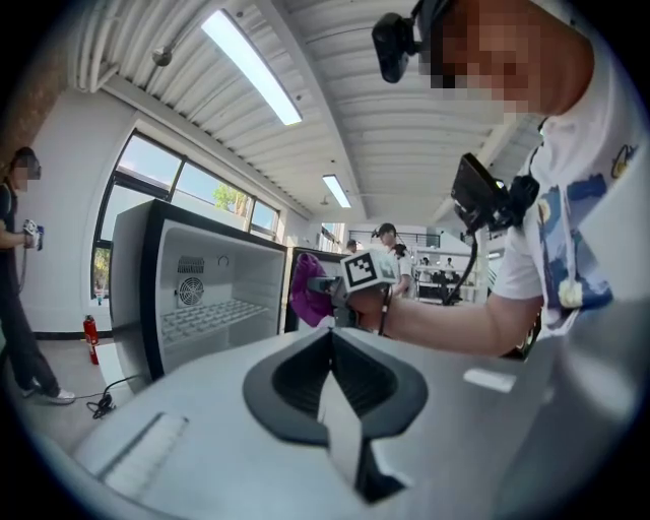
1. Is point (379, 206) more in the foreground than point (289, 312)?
no
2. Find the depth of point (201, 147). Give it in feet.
5.1 feet
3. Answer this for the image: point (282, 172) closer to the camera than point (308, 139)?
no
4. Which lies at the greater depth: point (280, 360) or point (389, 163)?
point (389, 163)
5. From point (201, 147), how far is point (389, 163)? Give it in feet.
9.1 feet
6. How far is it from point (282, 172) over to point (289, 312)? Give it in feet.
9.4 feet
